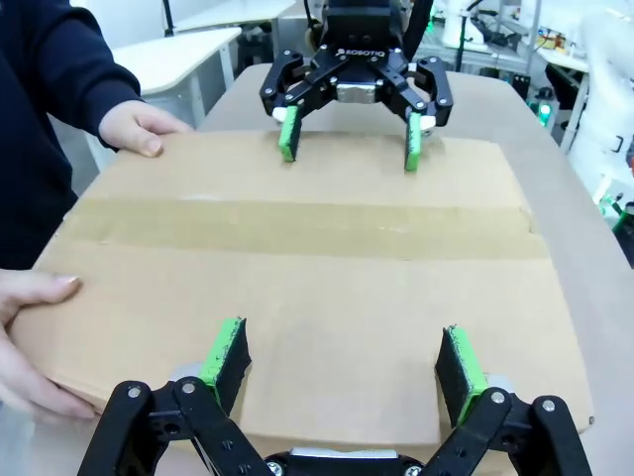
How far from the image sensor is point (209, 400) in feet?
0.286

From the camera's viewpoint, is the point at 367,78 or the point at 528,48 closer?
the point at 367,78

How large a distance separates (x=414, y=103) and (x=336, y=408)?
8.41 inches

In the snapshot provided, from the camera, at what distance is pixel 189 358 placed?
0.156 meters

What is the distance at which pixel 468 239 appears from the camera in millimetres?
198

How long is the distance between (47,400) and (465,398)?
0.203 meters

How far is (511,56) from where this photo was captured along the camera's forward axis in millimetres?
1314

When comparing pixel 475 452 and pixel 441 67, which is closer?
pixel 475 452

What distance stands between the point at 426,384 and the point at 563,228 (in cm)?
32.6

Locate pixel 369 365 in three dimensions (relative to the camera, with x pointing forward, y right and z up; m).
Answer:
(0.150, 0.022, -0.053)

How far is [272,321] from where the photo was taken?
17.0 centimetres

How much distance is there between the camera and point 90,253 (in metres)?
0.211

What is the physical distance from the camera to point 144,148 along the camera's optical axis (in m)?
0.288

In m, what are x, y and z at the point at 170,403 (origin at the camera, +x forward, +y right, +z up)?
(0.090, -0.042, -0.046)

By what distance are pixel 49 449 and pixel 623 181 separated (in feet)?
2.952

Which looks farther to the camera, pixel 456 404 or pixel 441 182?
pixel 441 182

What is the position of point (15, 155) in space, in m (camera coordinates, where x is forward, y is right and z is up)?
(0.277, -0.324, 0.094)

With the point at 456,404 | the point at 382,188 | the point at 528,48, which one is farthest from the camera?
the point at 528,48

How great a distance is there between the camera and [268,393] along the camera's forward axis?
0.143m

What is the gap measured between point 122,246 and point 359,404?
177 mm

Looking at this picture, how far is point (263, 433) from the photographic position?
13.0 cm

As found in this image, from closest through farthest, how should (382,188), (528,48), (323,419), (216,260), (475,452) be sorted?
(475,452)
(323,419)
(216,260)
(382,188)
(528,48)

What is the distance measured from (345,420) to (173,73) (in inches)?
36.78
